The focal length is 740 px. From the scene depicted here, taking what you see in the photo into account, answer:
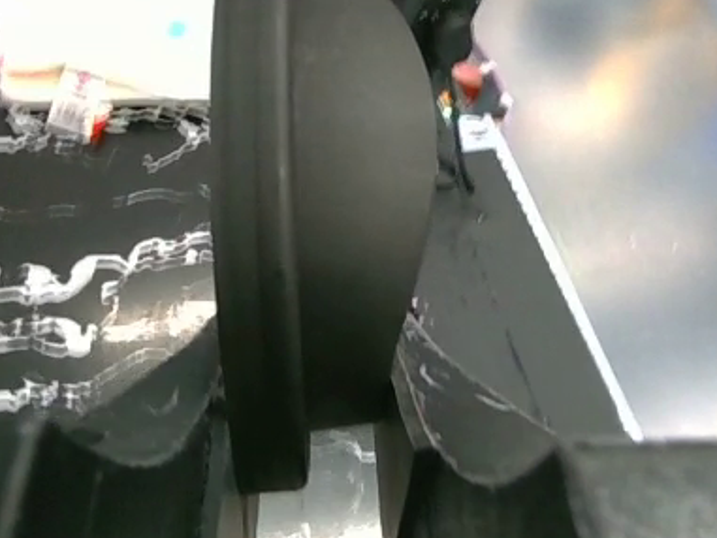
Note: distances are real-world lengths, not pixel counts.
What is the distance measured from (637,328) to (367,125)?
0.51 meters

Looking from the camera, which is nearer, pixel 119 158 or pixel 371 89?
pixel 371 89

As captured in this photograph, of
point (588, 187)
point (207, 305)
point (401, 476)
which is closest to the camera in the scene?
point (401, 476)

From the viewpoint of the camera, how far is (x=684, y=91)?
724 mm

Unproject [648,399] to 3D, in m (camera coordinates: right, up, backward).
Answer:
(0.201, -0.090, -0.523)

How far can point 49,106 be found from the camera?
0.52 metres

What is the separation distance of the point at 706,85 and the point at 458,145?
0.32m

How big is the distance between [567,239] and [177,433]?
0.54m

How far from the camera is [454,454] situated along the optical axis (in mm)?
69

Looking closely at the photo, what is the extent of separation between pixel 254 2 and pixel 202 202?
0.45 meters

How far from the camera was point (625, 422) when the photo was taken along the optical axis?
20.04 inches

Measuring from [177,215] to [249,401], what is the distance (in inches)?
17.37

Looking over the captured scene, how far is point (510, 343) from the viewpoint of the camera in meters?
0.52

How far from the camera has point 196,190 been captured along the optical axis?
0.52 metres

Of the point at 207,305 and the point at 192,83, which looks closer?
the point at 207,305

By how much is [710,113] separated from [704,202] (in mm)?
124

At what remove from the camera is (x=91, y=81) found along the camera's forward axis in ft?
1.69

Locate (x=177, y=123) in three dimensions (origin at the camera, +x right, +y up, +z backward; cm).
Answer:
(-13.8, 11.2, -55.1)

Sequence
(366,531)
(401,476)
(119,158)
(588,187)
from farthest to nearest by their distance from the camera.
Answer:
(588,187) → (119,158) → (366,531) → (401,476)

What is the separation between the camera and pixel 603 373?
1.730ft

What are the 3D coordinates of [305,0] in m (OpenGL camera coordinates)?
(-0.007, 0.035, -0.093)

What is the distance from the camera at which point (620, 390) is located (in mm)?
521

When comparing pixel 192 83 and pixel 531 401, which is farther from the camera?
pixel 192 83
